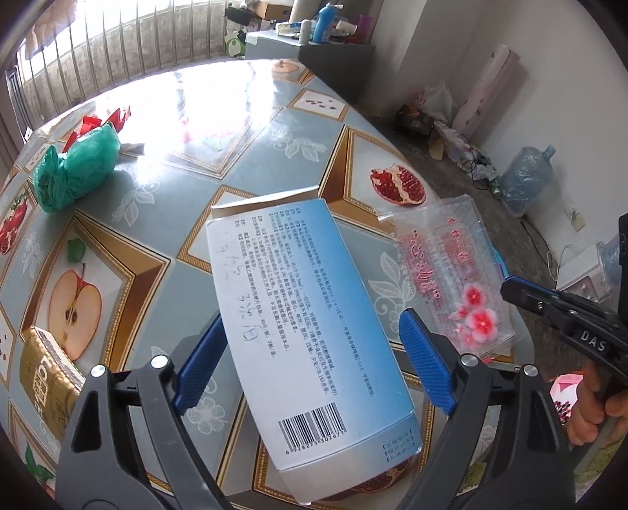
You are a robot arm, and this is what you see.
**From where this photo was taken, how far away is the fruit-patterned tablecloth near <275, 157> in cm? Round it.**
20 cm

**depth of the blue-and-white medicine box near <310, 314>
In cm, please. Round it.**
11 cm

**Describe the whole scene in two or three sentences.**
A round table with a fruit-patterned covering holds a blue-and-white box, a clear plastic packet with pink flowers, a knotted green plastic bag and a gold-coloured packet. A black gripper with blue pads reaches in from the bottom of the view, and a hand holding a black tool shows at the right. Behind the table are a metal railing, a grey cabinet with things on top, and a large clear plastic bottle near the white wall.

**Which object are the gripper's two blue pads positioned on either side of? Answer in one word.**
Box

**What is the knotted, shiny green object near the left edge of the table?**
It is a green plastic bag that has been bunched up.

